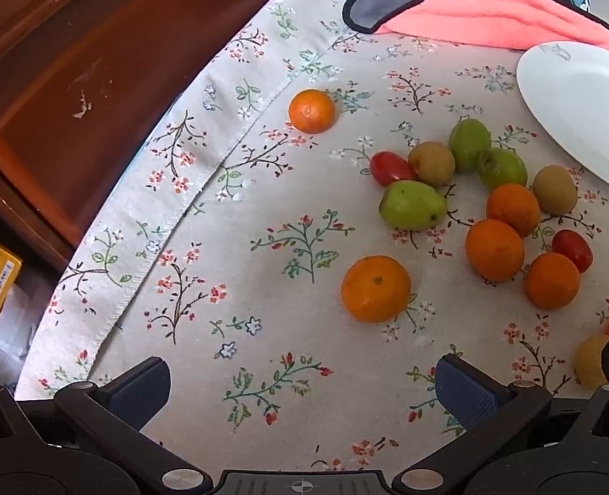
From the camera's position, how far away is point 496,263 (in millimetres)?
188

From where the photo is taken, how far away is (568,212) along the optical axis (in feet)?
0.691

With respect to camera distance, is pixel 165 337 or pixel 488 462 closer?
pixel 488 462

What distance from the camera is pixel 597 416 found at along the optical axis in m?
0.066

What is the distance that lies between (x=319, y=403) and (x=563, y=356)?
0.129 meters

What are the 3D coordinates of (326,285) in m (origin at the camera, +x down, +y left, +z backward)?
(0.020, -0.012, -0.217)

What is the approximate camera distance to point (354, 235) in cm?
23.1

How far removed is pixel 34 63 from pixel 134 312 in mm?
160

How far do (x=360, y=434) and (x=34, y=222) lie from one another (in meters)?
0.230

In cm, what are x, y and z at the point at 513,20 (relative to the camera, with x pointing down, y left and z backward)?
(-22.0, -20.0, -31.0)

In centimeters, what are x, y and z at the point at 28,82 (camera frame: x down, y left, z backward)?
(-9.3, 15.3, -17.6)

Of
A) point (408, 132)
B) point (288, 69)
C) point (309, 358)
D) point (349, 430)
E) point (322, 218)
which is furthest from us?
point (288, 69)

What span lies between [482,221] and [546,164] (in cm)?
9.5

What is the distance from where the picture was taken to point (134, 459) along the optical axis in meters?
0.062

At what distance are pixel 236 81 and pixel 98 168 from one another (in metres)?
0.125

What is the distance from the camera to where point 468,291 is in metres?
0.204

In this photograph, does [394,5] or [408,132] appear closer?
[408,132]

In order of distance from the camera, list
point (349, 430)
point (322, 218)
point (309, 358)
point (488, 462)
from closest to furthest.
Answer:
point (488, 462), point (349, 430), point (309, 358), point (322, 218)

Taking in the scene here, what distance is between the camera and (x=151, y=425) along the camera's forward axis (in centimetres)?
18.9

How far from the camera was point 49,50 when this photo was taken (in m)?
0.179

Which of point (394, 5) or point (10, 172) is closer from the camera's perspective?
point (10, 172)

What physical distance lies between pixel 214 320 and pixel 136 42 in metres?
0.191

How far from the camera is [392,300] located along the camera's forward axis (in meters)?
0.187
